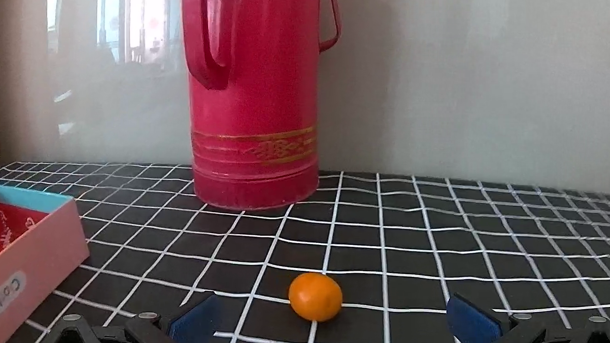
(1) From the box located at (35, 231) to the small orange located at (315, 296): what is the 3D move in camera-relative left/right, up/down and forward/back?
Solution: Right 201 mm; down 35 mm; forward 19 mm.
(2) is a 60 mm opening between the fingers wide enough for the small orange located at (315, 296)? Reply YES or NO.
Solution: YES.
